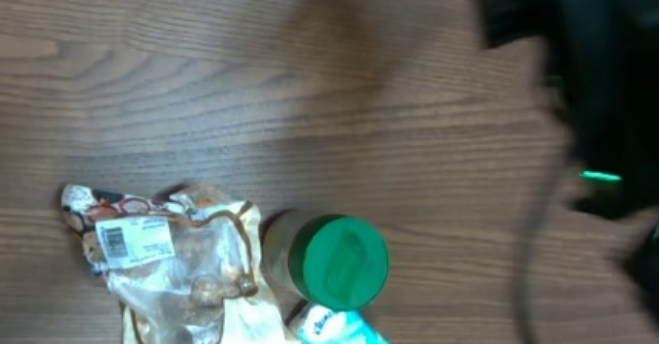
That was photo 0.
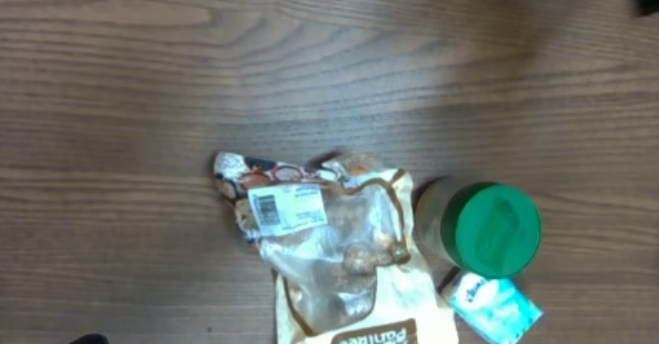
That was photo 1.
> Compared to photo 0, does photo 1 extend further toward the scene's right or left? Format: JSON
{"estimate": "left"}
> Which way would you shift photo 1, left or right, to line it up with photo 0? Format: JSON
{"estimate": "left"}
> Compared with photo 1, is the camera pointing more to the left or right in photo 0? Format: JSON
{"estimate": "right"}
